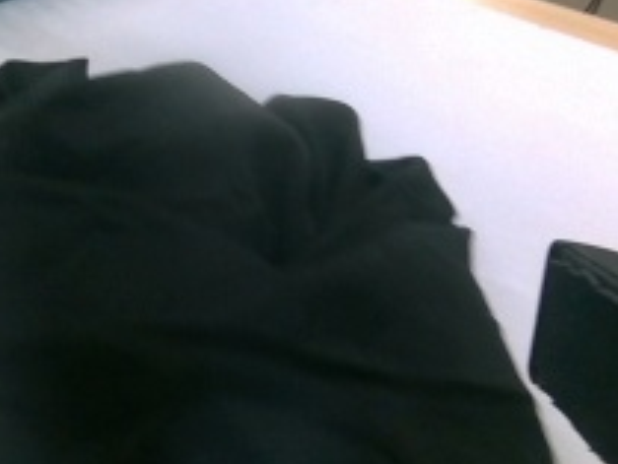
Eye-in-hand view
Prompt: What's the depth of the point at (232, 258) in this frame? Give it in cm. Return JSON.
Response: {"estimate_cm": 20}

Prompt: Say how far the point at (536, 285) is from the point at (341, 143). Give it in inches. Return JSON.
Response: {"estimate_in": 3}

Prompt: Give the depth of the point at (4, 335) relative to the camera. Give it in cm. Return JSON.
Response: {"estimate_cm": 17}

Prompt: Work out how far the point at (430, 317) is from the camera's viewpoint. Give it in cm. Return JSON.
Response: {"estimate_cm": 20}

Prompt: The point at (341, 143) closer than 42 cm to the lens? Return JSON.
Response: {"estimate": true}

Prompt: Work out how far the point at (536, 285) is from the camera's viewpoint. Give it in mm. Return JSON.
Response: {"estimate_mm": 233}

